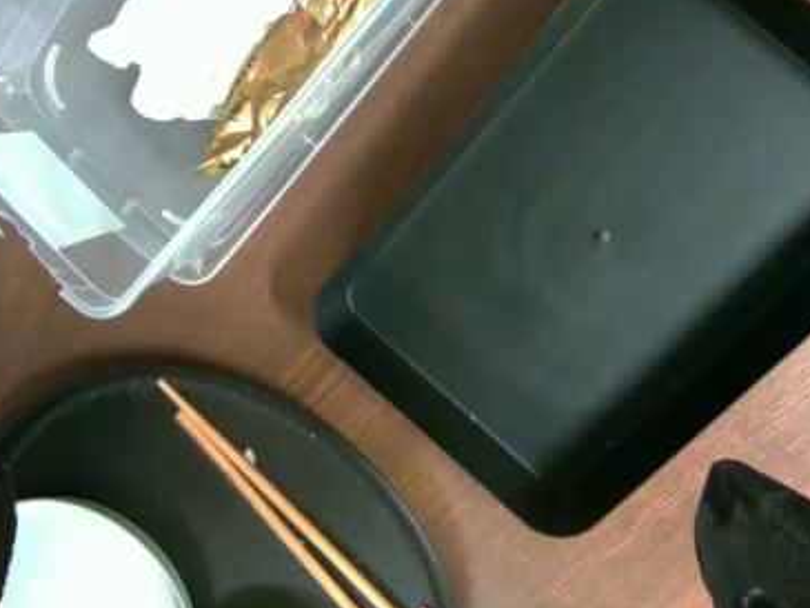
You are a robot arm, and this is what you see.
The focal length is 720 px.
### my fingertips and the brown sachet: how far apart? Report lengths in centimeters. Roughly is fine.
31

